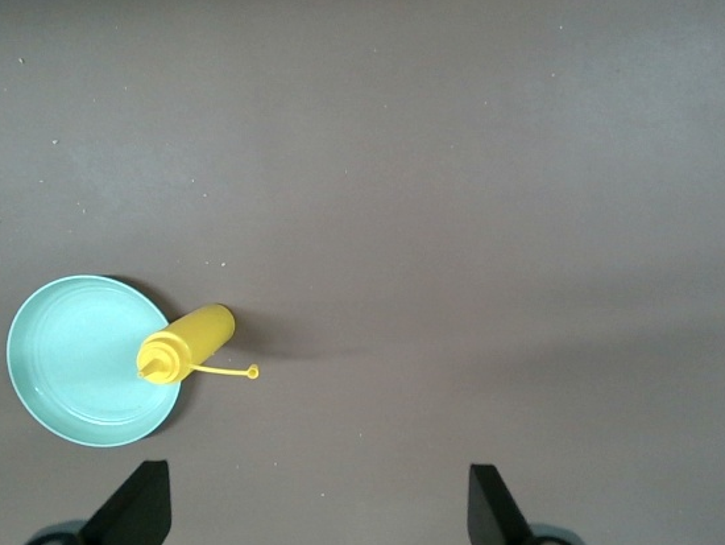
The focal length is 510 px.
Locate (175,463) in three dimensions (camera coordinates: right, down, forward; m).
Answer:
(-0.223, 0.229, 0.598)

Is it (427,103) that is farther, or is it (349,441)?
(349,441)

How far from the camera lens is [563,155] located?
1.763 feet

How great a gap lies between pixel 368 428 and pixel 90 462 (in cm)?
34.0

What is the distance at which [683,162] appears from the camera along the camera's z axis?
21.05 inches

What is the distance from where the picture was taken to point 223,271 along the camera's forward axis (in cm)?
56.5

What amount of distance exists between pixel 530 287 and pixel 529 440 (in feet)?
0.584

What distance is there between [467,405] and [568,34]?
0.405 meters

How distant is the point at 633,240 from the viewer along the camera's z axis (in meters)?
0.546

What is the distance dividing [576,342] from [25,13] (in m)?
0.686

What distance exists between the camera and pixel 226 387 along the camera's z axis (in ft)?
1.913

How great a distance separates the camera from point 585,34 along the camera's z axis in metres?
0.522

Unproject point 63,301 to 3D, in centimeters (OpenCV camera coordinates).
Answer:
(-33.6, 3.3, 56.6)

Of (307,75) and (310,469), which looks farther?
(310,469)

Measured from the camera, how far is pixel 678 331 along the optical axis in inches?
21.94

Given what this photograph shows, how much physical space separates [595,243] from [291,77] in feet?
1.200

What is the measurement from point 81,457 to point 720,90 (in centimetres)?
81.8

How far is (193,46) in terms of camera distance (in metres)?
0.535

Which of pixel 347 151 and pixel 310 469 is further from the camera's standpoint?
pixel 310 469

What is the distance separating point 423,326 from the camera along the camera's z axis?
1.854ft

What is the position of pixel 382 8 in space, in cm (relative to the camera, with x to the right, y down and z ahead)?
(2.1, -26.8, 52.5)
